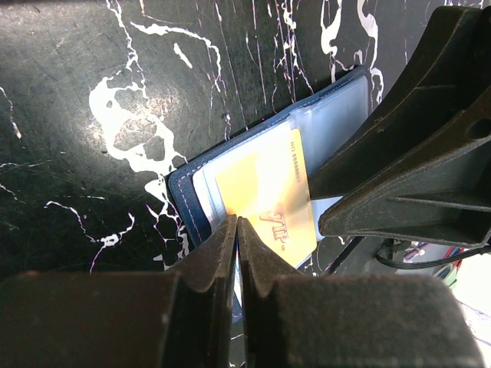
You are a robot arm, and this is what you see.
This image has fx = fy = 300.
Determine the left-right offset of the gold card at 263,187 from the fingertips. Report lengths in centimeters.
Close to 1.4 cm right.

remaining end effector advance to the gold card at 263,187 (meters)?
0.018 m or so.

